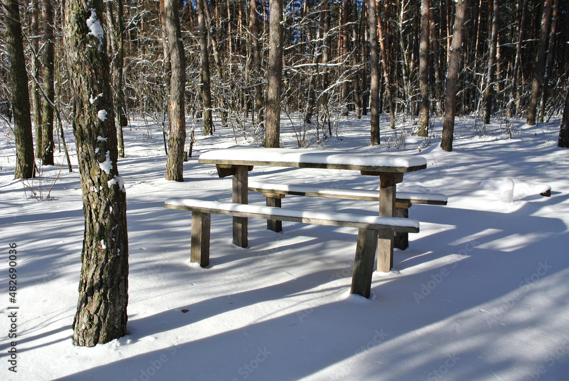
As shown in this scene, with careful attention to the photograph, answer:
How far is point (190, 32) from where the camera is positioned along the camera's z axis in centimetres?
1450

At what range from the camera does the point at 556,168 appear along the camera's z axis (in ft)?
28.7

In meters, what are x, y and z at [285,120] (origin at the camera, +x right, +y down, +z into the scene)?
(0.07, -3.32, 18.97)

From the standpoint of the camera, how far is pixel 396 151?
1086 cm

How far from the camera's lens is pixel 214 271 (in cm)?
357

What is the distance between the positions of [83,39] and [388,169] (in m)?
2.30

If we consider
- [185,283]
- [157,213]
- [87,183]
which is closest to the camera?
[87,183]

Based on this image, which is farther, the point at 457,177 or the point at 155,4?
the point at 155,4

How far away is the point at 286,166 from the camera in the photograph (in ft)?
11.8

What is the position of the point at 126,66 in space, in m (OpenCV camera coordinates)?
(-5.76, -4.52, 14.57)

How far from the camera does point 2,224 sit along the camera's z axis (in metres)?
4.53

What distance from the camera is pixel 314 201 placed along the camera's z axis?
20.7 feet

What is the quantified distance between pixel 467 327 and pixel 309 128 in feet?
41.5

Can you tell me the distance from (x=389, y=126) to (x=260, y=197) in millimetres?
12131

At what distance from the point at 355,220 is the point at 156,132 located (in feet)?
50.9

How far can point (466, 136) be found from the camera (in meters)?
14.3

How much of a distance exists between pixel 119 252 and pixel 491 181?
6695 millimetres

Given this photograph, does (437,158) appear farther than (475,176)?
Yes

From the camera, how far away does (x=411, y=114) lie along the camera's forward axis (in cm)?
1688

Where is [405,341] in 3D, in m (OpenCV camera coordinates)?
(0.76, 0.95, 2.51)

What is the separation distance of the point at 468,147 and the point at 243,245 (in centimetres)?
1003

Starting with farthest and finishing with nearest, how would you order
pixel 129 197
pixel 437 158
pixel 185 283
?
pixel 437 158, pixel 129 197, pixel 185 283
